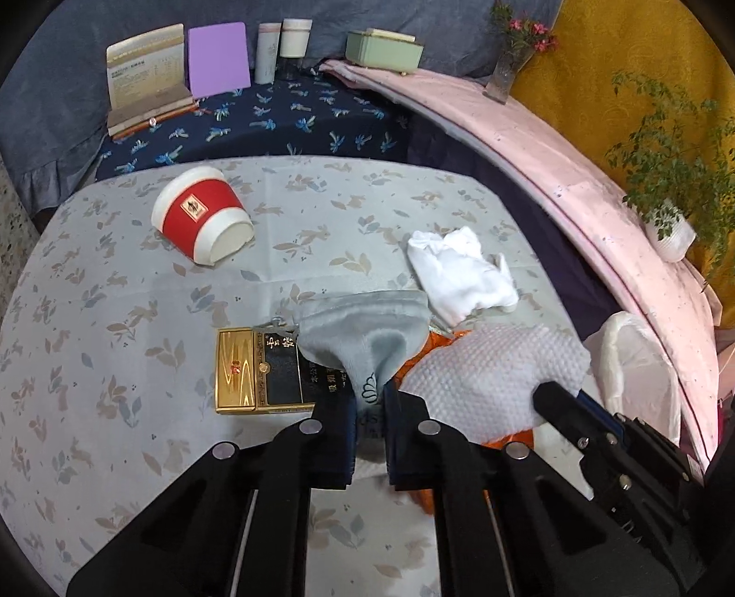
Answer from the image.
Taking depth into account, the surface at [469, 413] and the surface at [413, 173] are 31.4 centimetres apart.
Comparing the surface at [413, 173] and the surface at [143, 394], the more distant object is the surface at [413, 173].
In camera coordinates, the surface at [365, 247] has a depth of 25.1 centimetres.
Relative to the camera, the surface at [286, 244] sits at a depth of 23.8 centimetres.
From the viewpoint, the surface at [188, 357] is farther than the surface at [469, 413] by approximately 3.9 centimetres.
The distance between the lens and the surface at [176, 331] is 17.4 centimetres.
